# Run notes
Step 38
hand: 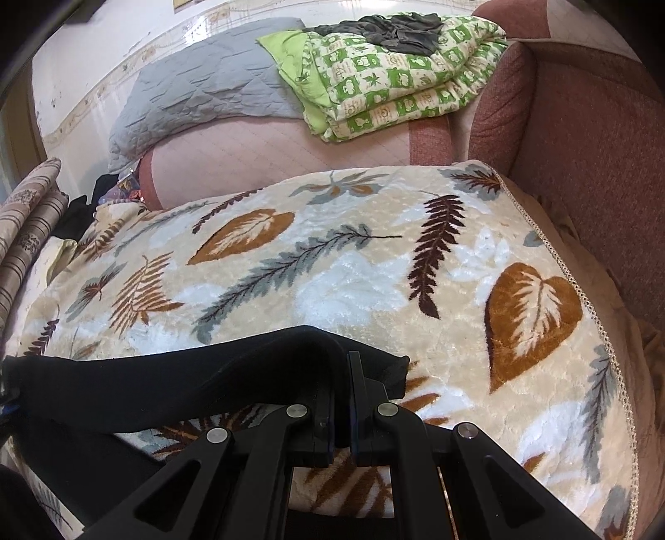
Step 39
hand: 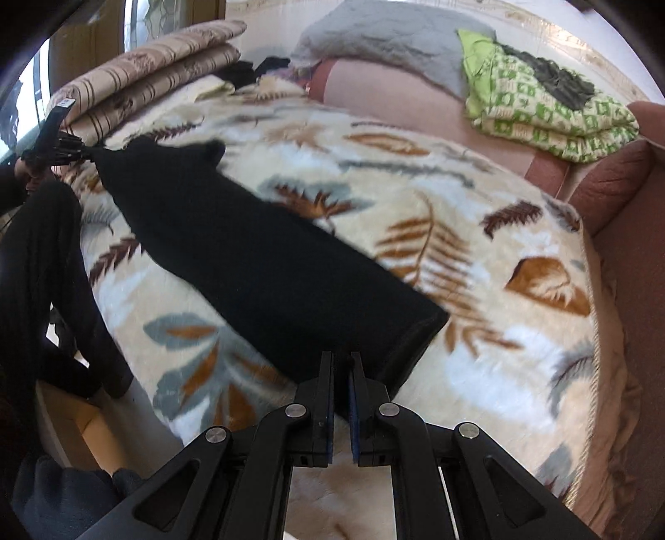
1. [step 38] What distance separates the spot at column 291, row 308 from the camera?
22.9 centimeters
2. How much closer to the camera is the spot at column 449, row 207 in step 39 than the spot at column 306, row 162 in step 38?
19.7 centimeters
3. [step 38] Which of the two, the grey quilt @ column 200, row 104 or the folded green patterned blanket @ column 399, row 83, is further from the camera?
the grey quilt
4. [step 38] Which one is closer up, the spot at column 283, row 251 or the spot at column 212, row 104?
the spot at column 283, row 251
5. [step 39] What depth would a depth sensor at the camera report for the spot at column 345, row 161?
32.8 centimeters
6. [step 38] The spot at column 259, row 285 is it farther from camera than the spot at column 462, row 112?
no
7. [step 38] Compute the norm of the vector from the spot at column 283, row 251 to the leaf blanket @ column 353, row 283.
10.8 centimeters
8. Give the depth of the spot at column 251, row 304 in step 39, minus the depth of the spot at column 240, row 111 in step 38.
-23.8 centimeters
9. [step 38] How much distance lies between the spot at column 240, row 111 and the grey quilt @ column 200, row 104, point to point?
10.2 centimeters
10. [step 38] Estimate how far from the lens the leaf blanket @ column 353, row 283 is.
23.4 centimeters
